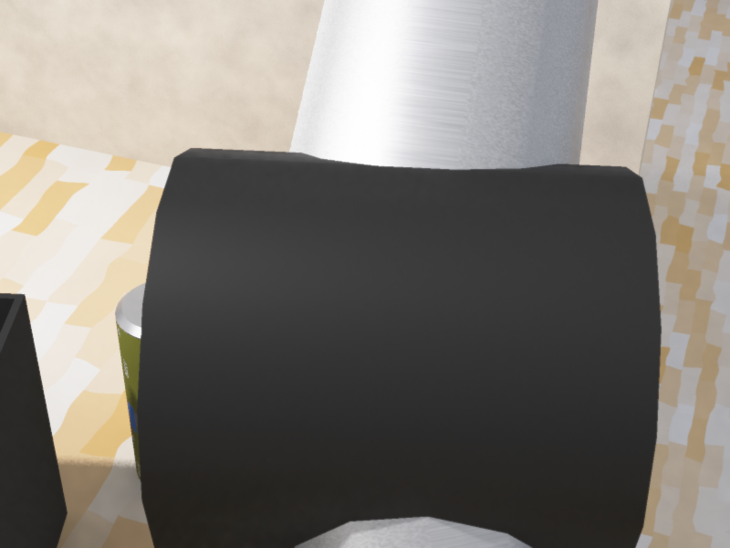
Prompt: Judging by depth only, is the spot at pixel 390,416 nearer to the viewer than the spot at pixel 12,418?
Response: yes

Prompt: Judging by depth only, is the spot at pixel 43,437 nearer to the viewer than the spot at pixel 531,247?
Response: no

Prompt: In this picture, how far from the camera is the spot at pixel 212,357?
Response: 20.8 centimeters

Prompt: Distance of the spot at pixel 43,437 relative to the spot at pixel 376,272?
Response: 51.5 centimeters

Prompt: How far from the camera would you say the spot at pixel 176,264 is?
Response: 21.2 centimeters

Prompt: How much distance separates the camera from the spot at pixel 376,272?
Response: 21.1 centimeters

